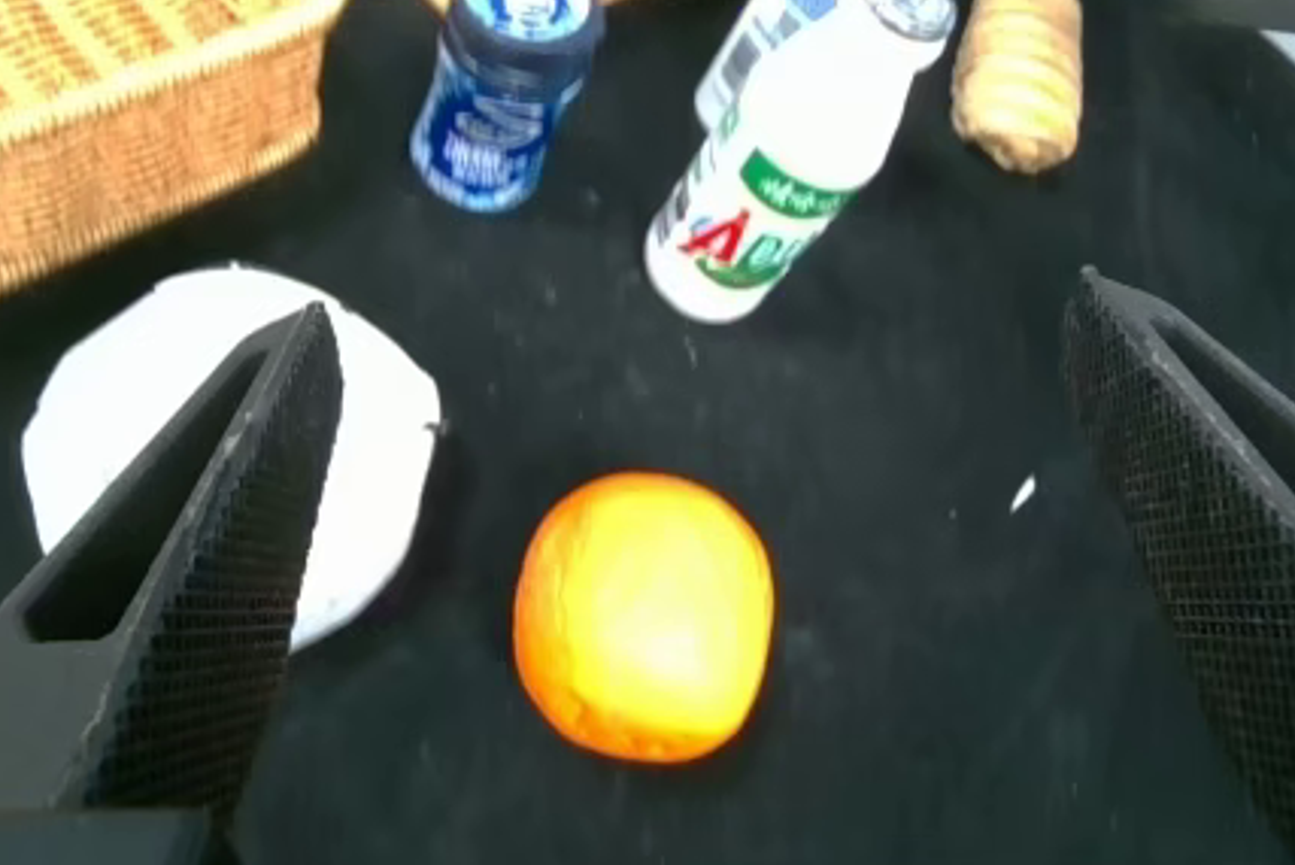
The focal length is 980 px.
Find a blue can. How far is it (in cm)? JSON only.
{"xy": [523, 19], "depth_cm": 30.5}
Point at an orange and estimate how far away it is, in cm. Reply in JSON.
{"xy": [644, 614], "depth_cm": 24.1}
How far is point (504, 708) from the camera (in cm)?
28.1
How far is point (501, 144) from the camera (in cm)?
33.8
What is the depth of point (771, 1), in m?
0.374
